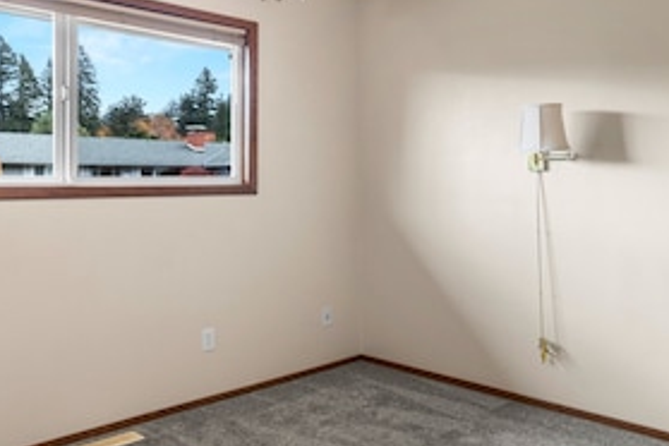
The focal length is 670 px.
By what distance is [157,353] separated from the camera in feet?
12.4

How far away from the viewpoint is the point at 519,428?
329cm

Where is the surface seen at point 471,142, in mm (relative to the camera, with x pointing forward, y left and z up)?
(3866, -817, 473)

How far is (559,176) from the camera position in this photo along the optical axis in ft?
11.1

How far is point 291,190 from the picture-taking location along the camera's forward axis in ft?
14.0

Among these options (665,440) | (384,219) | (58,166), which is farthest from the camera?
(384,219)

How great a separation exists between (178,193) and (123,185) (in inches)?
11.0

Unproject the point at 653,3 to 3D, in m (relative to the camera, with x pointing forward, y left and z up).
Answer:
(2.92, -1.51, 1.04)

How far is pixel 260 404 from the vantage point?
3.90 metres

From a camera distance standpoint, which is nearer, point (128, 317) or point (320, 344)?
point (128, 317)

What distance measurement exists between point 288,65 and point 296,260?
119 cm

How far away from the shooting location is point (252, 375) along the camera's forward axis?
415 cm

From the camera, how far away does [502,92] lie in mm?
3671

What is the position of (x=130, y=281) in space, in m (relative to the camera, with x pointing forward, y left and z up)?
(3.68, 0.97, -0.29)

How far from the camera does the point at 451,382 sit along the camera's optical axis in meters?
4.05

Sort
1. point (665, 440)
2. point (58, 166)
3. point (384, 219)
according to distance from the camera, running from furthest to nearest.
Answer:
point (384, 219), point (58, 166), point (665, 440)

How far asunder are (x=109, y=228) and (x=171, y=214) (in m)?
0.32

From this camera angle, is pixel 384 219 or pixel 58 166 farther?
pixel 384 219

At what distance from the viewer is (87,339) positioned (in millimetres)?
3552

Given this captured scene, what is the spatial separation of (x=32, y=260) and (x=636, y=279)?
2.79 meters

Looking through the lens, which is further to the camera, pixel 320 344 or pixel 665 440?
pixel 320 344

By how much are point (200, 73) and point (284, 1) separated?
671 mm

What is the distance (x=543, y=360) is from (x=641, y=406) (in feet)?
1.93
